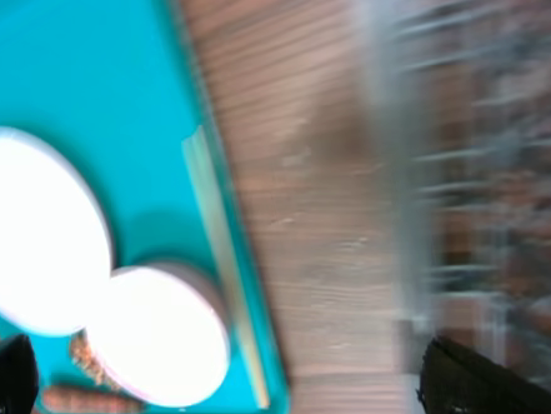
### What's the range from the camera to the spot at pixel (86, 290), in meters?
The spot at pixel (86, 290) has a depth from the camera of 0.359 m.

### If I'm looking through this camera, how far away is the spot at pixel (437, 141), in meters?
Seen from the camera, the spot at pixel (437, 141) lies at a depth of 0.254 m.

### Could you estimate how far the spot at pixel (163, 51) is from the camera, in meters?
Along the camera's viewing axis, the spot at pixel (163, 51) is 0.270 m out.

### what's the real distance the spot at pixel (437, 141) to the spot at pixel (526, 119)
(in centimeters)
The direct distance between the spot at pixel (437, 141) and the spot at pixel (526, 119) works out to 4.5 cm.

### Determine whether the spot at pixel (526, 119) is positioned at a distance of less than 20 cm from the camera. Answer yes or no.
No.

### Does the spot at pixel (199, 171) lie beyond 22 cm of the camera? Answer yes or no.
Yes.

